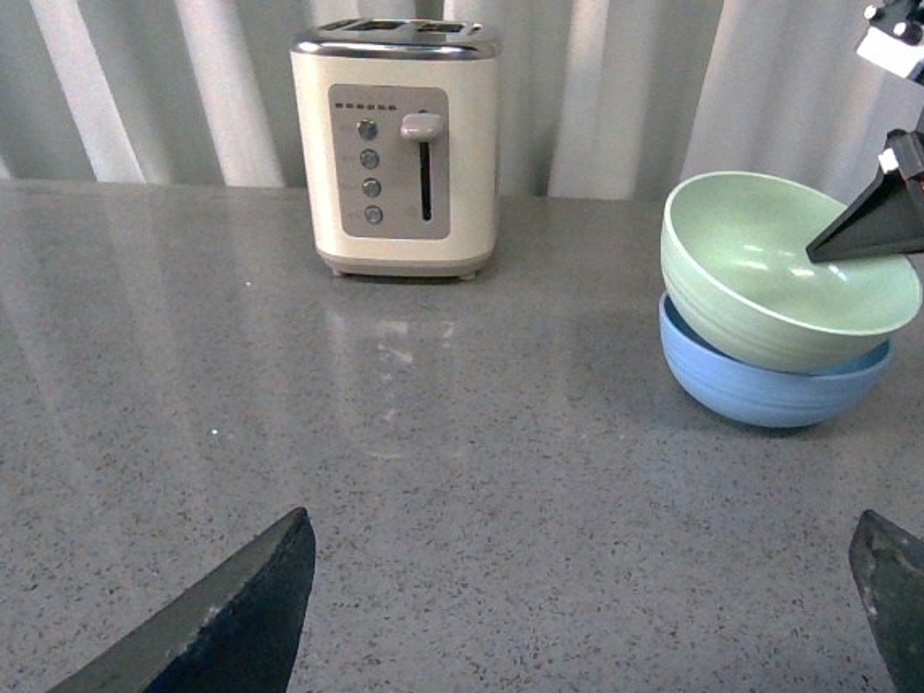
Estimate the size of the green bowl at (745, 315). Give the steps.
Actual size ≈ 13.6 cm
Edge pixels: (673, 190), (866, 349)
Apparent size = √((866 − 673)² + (349 − 190)²) = 250 px
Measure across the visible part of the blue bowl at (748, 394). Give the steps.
Actual size ≈ 11.1 cm
Edge pixels: (663, 350), (867, 392)
Apparent size = √((867 − 663)² + (392 − 350)²) = 208 px
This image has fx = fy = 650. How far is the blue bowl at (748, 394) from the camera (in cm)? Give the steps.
Depth = focal length × actual size ÷ apparent size = 650 × 11.1 ÷ 208 = 34.7 cm
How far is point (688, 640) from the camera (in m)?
0.259
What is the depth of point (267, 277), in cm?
55.1
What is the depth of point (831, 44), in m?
0.694
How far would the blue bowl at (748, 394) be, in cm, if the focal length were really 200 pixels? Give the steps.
Depth = focal length × actual size ÷ apparent size = 200 × 11.1 ÷ 208 = 10.7 cm
